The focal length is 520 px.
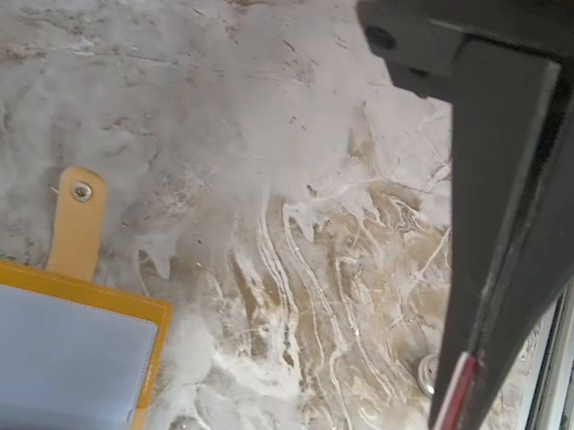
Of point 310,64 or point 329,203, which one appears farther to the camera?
point 310,64

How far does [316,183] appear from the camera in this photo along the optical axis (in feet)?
1.26

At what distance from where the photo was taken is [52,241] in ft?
1.05

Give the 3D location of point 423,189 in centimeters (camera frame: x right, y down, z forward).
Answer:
(10.9, -1.9, 41.1)

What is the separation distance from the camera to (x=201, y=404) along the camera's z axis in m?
0.29

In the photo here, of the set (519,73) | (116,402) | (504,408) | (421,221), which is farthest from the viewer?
(421,221)

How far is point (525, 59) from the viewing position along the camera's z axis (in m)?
0.10

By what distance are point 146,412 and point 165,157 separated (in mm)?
152

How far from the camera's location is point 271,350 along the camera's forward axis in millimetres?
312

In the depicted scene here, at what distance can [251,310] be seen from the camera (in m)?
0.32

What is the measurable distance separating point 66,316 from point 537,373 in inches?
11.92

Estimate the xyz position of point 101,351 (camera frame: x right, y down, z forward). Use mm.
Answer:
(-89, 66, 285)

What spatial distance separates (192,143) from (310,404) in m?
0.18

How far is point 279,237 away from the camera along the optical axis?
354 mm

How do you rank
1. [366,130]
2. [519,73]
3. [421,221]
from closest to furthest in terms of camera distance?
[519,73]
[421,221]
[366,130]

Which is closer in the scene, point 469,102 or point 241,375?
point 469,102

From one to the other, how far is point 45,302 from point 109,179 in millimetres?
83

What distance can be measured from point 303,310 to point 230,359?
5.4 cm

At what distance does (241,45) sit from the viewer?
1.425 feet

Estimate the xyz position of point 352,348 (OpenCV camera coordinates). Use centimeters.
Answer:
(4.2, 8.0, 32.4)

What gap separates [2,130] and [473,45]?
0.31 m

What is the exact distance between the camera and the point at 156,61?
15.88 inches

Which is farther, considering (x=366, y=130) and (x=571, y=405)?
(x=366, y=130)
